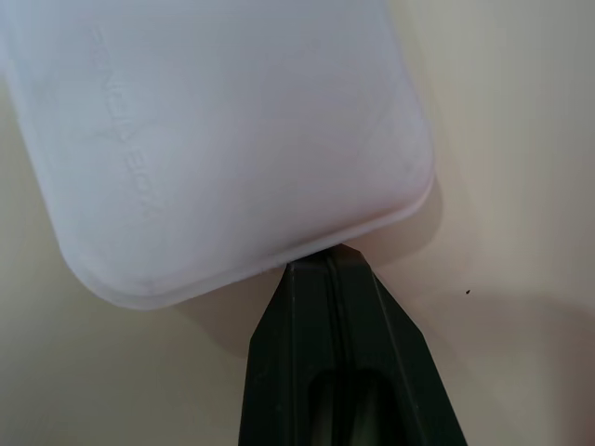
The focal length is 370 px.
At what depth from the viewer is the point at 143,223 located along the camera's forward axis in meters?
0.081

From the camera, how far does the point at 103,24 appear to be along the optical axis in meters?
0.086

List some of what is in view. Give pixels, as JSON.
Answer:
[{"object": "box", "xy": [223, 129]}]

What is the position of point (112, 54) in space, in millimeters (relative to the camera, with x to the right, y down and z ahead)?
(-42, -39, 85)

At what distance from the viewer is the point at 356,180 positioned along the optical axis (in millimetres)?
85

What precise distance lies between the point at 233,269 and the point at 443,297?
0.058 m

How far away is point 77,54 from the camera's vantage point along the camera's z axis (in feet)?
0.275

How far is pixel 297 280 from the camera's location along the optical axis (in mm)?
72

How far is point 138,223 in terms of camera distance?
8.1 centimetres

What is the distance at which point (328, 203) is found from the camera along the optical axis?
8.3cm

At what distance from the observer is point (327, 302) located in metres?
0.067

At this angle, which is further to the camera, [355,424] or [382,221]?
[382,221]

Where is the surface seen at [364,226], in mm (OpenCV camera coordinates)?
(17, 1, 87)

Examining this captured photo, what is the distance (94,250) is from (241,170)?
0.036 meters

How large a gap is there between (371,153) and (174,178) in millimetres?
46
